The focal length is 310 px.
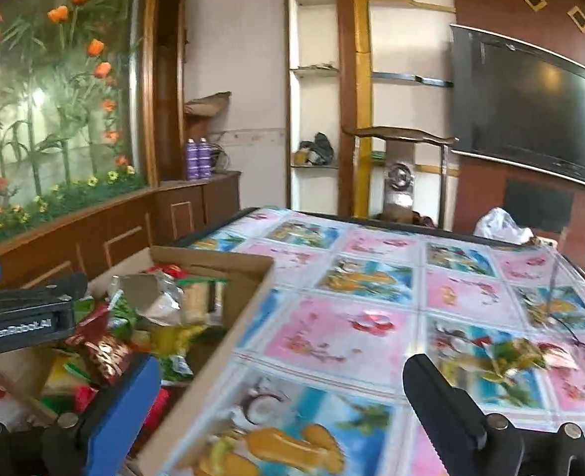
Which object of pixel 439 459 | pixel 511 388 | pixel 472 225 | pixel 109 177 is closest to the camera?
pixel 439 459

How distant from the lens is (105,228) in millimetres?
1078

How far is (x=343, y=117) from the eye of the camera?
58.11 inches

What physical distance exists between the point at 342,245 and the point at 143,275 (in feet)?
1.18

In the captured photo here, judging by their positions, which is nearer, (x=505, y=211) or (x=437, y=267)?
(x=437, y=267)

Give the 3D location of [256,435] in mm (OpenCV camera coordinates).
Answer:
(-24, 138, 181)

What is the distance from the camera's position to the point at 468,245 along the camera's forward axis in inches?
22.19

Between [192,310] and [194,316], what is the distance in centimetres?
1.0

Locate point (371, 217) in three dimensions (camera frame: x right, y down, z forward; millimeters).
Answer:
(440, -116, 1659)

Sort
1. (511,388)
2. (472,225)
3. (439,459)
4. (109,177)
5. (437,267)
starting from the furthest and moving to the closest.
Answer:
1. (472,225)
2. (109,177)
3. (437,267)
4. (511,388)
5. (439,459)

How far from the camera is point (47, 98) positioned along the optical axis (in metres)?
0.78

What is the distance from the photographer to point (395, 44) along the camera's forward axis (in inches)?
52.65

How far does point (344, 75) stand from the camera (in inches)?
55.15

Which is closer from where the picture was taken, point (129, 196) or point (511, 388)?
point (511, 388)

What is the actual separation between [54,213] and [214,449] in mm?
1097

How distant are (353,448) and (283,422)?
5.5 centimetres

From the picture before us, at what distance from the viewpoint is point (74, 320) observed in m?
0.12

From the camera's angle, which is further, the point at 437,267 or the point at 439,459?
the point at 437,267

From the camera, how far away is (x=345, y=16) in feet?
4.21

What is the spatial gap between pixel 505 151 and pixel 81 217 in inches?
75.46

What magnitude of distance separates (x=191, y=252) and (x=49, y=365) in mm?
248

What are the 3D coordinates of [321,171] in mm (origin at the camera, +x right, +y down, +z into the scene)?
(157, -365, 1644)

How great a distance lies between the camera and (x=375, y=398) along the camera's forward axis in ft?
0.70
